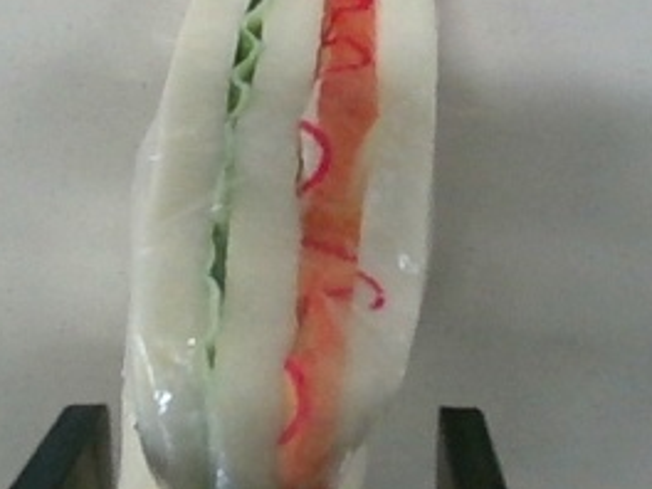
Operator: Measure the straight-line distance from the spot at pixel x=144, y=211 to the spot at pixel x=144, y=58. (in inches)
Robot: Looks like 2.6 in.
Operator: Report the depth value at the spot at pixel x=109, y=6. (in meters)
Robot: That's 0.210 m.
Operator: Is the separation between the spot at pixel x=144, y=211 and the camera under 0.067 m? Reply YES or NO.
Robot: NO
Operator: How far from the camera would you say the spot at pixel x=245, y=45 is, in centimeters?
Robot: The spot at pixel x=245, y=45 sits about 17.4 cm away.
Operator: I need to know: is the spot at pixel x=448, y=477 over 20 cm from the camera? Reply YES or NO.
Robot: NO
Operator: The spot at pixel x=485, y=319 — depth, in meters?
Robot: Maybe 0.237 m.
